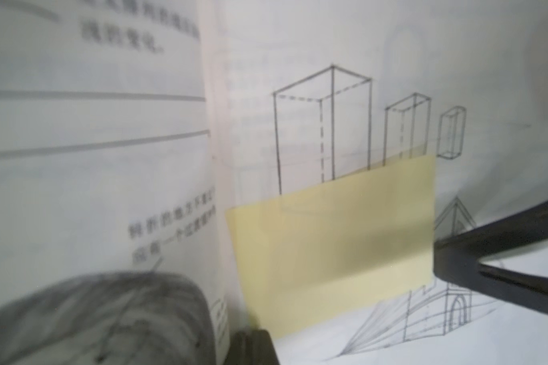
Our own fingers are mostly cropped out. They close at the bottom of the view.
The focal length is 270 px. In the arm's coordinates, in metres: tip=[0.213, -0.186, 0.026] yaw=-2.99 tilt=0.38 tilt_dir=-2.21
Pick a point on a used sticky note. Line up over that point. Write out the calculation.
Used sticky note: at (329, 243)
Spot straight below the gripper: (248, 336)
Offset right in the image ~ 0.029 m
Offset up in the image ~ 0.033 m
Image right, in the arm's axes = (cos(yaw), sin(yaw)) = (cos(-2.99), sin(-2.99)) = (-0.989, -0.151)
Image up, in the arm's axes = (-sin(yaw), cos(yaw)) = (0.151, -0.989)
Move = offset right * image right + offset up * image up = 0.029 * (-0.989, -0.151) + 0.033 * (0.151, -0.989) = (-0.024, -0.037) m
Target = tip + move = (0.213, -0.186) + (-0.024, -0.037) = (0.189, -0.223) m
Distance to move = sqrt((-0.024)**2 + (-0.037)**2) = 0.044 m
Lined up before moving (within 0.02 m)? 0.044 >= 0.02, so no
